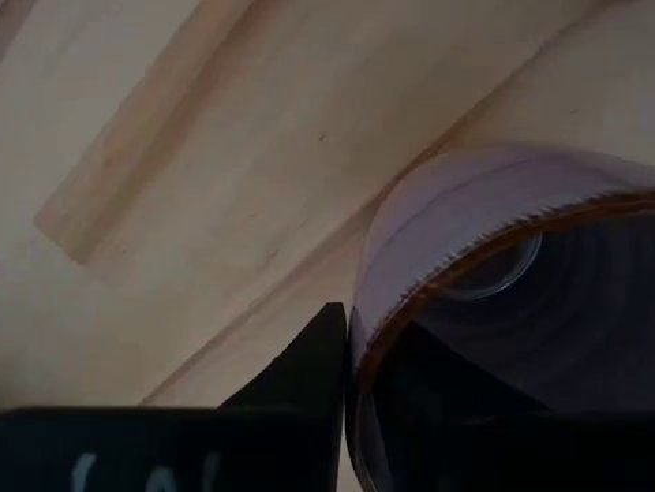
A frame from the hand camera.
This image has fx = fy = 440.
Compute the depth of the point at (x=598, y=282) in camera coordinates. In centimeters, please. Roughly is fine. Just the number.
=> 14
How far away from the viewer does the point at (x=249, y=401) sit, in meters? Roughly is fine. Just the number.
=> 0.06
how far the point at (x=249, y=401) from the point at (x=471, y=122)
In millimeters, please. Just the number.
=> 135
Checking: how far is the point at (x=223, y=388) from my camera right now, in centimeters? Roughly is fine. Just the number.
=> 22
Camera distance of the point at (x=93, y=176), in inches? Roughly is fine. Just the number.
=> 7
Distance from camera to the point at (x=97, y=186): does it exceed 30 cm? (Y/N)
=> N.
